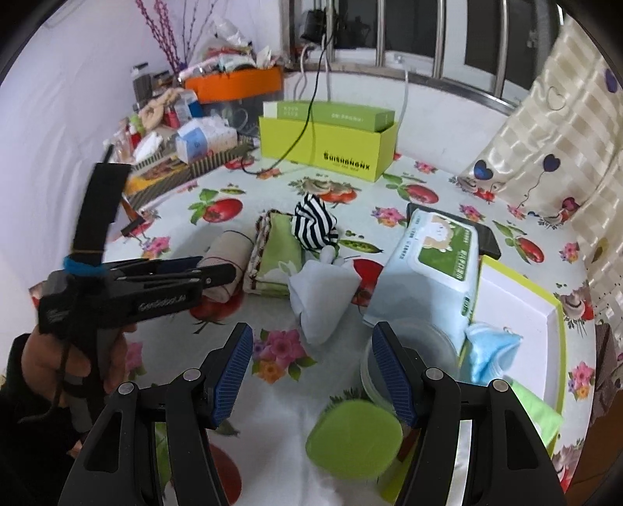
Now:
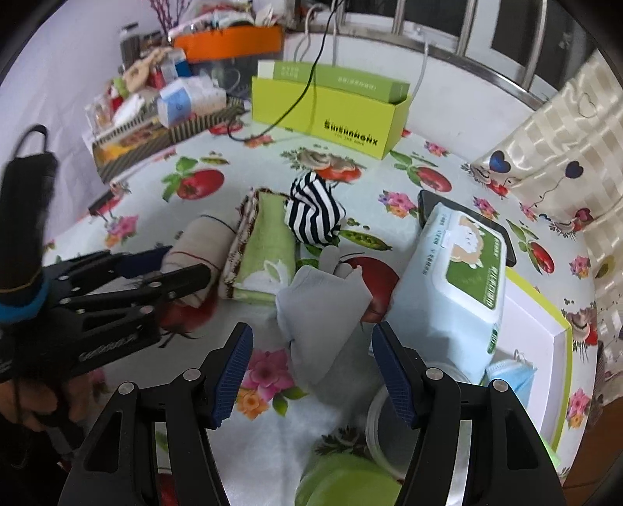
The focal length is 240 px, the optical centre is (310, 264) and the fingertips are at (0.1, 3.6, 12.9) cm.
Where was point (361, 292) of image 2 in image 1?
[353, 276]
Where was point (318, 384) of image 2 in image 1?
[326, 354]
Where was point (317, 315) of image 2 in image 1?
[320, 298]
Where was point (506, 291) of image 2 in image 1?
[482, 273]
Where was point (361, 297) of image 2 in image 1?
[352, 281]
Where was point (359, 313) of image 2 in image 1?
[351, 293]
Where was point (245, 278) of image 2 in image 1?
[264, 274]
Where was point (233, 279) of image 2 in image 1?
[256, 273]
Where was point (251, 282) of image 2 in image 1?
[269, 276]
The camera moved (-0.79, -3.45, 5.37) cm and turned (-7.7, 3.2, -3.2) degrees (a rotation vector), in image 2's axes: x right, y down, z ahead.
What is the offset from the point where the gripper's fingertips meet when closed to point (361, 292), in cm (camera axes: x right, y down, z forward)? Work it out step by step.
Same point in image 1: (353, 276)
Lens distortion: small
Corrected for the turn = (353, 276) rotated by (7.7, -3.2, 3.2) degrees = (340, 246)
Shift in y = 246 - 292 = -46 px
Pixels from centre = 246 - 264 = -18 px
Depth = (focal length * move down - pixels from centre * move ahead) / shift = (240 * (-3.45) - (-18) * 5.37) / (-46) = (-828 - (-96.66)) / (-46) = -731.34 / (-46) = 15.9 cm
Right of the camera = (x - centre x) * depth / focal length = (361 - 310) * 15.9 / 240 = 3.4 cm
Down from the camera = (y - centre y) * depth / focal length = (292 - 264) * 15.9 / 240 = 1.9 cm
From the fingertips = (right, down, depth) - fingertips = (3.4, 1.9, 15.9) - (0.1, 3.6, 12.9) = (3.3, -1.7, 3.0) cm
Between the fingers? no
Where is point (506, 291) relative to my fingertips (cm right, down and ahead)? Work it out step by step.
Same point in image 1: (482, 273)
Lens distortion: too large to triangulate
Depth ≈ 20.8 cm
Right of the camera ≈ 22.6 cm
Down from the camera ≈ 3.1 cm
From the fingertips = (right, down, depth) - fingertips = (22.6, 3.1, 20.8) - (0.1, 3.6, 12.9) = (22.5, -0.5, 7.9) cm
Between the fingers? no
